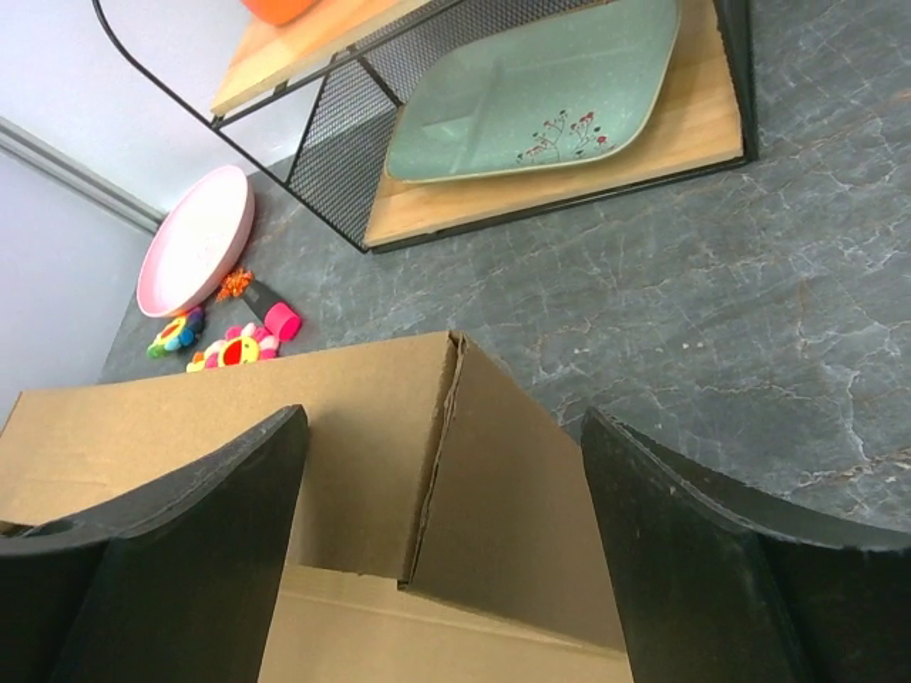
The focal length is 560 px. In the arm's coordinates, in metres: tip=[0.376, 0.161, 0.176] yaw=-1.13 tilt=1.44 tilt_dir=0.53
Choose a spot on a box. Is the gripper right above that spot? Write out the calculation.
Box: at (447, 562)
Where the gripper would land: (445, 420)
Offset right in the picture ≈ 0.004 m
Offset up in the picture ≈ -0.037 m
Picture right, in the arm's axes = (cos(yaw), sin(yaw)) = (cos(-1.13), sin(-1.13)) = (0.427, -0.904)
Picture up, in the arm's axes = (-sin(yaw), cos(yaw)) = (0.904, 0.427)
Move = offset right × picture right + offset up × picture up = 0.004 × (0.427, -0.904) + (-0.037) × (0.904, 0.427) = (-0.032, -0.019) m
Target = tip + move = (0.376, 0.161) + (-0.032, -0.019) = (0.344, 0.142) m
Length of the move = √((-0.032)² + (-0.019)²) = 0.037 m
Lined up (within 0.02 m)? 0.037 ≥ 0.02, so no
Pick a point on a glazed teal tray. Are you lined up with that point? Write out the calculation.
Glazed teal tray: at (558, 91)
Where the gripper would land: (445, 420)
Offset right in the picture ≈ 0.009 m
Offset up in the picture ≈ 0.290 m
Picture right, in the arm's axes = (cos(yaw), sin(yaw)) = (cos(-1.13), sin(-1.13)) = (0.427, -0.904)
Picture up, in the arm's axes = (-sin(yaw), cos(yaw)) = (0.904, 0.427)
Move = offset right × picture right + offset up × picture up = 0.009 × (0.427, -0.904) + 0.290 × (0.904, 0.427) = (0.266, 0.116) m
Target = tip + move = (0.376, 0.161) + (0.266, 0.116) = (0.642, 0.277) m
Length of the move = √(0.266² + 0.116²) = 0.290 m
Lined up (within 0.02 m)? 0.290 ≥ 0.02, so no
